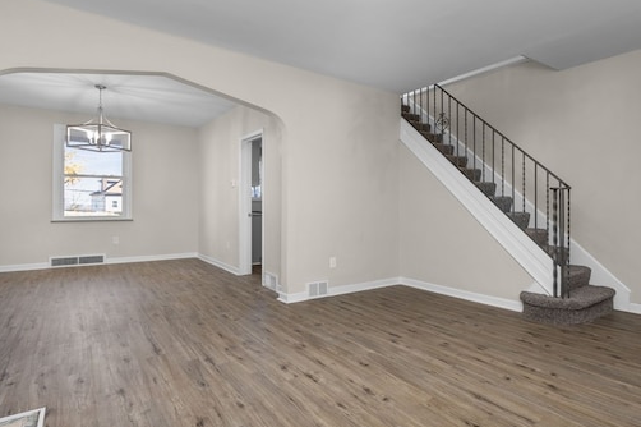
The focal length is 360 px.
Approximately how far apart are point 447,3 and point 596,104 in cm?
234

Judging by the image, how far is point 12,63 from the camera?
2731mm

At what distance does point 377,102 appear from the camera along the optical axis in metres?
4.89

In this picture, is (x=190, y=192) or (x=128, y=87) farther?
(x=190, y=192)

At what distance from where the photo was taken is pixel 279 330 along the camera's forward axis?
3251mm

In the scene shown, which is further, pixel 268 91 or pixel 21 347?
pixel 268 91

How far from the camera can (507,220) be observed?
12.6 ft

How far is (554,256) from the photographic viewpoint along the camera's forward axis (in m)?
3.45

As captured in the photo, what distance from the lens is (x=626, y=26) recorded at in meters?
3.01

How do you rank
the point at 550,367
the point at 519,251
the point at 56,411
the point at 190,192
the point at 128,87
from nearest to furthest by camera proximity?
the point at 56,411, the point at 550,367, the point at 519,251, the point at 128,87, the point at 190,192

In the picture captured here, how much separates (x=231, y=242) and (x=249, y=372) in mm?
3822

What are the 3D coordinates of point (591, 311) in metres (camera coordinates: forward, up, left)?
(3.40, -0.93, -2.60)

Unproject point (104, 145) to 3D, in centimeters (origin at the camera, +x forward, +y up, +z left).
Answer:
(548, 101, 318)

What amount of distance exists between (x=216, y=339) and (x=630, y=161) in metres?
4.36

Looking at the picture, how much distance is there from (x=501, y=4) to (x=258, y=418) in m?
3.27

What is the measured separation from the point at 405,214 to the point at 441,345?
8.06 ft

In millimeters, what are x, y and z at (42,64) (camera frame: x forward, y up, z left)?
(2824, 1130, 2100)

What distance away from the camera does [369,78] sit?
4.47 m

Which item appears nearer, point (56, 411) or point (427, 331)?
point (56, 411)

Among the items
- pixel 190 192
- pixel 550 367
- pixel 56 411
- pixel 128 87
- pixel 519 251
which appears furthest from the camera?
pixel 190 192

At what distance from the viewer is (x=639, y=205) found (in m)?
3.54

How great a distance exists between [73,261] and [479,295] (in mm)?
6623

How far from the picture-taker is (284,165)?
4.16 metres
